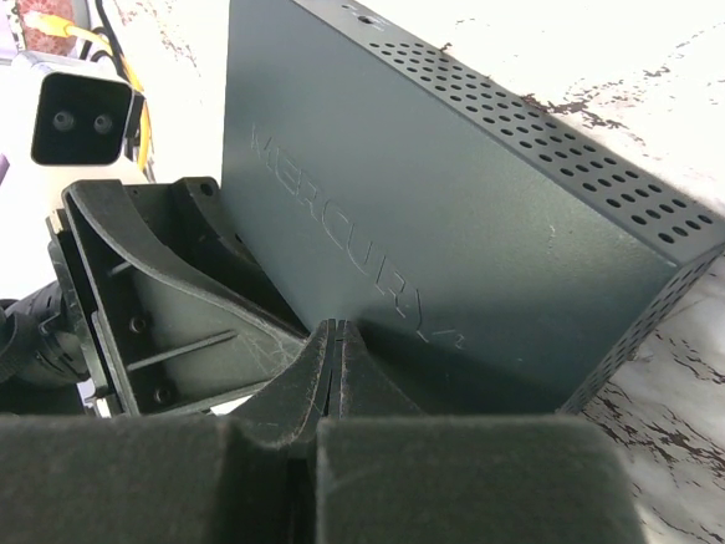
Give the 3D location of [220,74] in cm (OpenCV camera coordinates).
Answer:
(-7.1, -9.8, 24.0)

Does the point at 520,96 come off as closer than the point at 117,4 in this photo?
Yes

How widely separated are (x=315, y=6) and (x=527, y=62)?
6.1cm

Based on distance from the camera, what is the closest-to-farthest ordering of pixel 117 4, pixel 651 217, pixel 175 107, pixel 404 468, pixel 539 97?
pixel 404 468 → pixel 651 217 → pixel 539 97 → pixel 175 107 → pixel 117 4

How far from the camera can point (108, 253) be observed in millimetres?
191

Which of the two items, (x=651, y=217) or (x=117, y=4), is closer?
(x=651, y=217)

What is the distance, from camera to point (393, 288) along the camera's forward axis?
12.8 cm

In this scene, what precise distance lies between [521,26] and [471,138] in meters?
0.034

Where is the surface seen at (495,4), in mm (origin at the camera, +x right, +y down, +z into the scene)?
(31, -62, 112)

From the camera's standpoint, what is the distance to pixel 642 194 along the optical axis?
89mm

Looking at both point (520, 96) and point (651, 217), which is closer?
point (651, 217)

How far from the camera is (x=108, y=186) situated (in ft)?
0.641

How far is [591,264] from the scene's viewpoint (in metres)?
0.083

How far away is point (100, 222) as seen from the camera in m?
0.179

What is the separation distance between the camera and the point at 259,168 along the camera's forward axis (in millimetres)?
174

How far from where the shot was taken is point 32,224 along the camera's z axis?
602 mm

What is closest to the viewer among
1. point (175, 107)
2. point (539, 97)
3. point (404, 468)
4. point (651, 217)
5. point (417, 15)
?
point (404, 468)

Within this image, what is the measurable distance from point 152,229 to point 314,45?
0.121 m

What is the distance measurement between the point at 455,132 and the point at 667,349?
0.063 metres

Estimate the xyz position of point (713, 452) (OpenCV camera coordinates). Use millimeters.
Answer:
(71, 37, 99)

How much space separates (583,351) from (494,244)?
0.026 m

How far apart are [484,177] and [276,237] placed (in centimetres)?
9.8

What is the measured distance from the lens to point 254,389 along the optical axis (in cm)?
17.7
